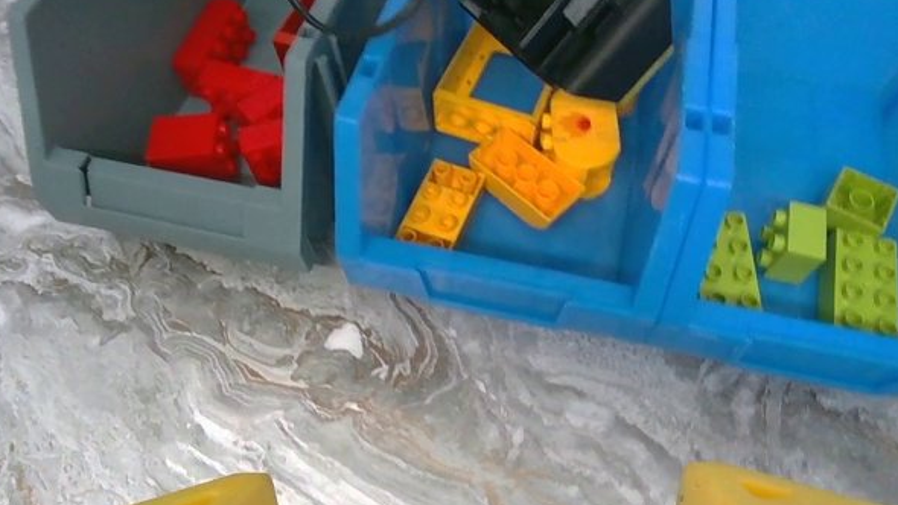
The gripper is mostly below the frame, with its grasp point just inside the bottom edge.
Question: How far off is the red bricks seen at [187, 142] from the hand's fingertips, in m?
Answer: 0.319 metres.

